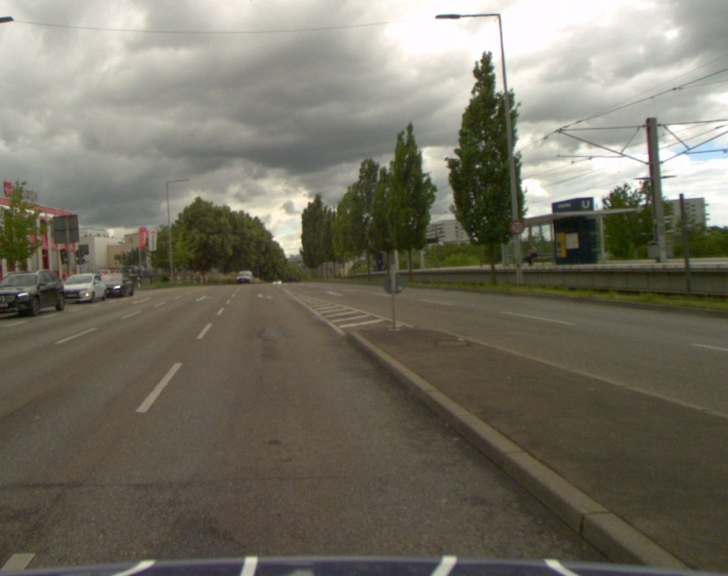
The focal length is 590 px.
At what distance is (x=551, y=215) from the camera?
32825 millimetres

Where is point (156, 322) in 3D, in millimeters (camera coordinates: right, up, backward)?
(-6121, -1026, -16289)

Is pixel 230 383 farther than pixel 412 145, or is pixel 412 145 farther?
pixel 412 145

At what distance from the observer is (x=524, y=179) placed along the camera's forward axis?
2747 centimetres

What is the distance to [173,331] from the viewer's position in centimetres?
1406

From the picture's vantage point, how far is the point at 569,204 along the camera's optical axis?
34.6 m

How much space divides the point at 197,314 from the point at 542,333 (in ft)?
35.2

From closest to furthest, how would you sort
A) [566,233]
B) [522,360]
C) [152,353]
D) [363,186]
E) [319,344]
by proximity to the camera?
[522,360] < [152,353] < [319,344] < [566,233] < [363,186]

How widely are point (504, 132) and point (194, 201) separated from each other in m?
54.6

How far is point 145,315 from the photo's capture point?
18894 mm

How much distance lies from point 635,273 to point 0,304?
83.2ft

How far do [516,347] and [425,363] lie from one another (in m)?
2.93

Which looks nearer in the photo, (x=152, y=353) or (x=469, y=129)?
(x=152, y=353)

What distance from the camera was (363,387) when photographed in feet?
25.5

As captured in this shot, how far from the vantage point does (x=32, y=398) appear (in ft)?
23.1

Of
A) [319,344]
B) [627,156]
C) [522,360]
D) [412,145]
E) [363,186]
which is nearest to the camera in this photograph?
[522,360]

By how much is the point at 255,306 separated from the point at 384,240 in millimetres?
21196

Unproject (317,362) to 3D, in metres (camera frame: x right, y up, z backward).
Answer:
(-0.83, -1.20, -9.58)

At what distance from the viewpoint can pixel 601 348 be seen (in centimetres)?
1103

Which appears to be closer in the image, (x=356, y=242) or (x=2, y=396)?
(x=2, y=396)

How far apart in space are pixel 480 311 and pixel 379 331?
5.02 meters

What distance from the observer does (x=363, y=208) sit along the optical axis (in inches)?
1888

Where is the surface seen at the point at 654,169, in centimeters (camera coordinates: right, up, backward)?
(1235, 528, -2865)
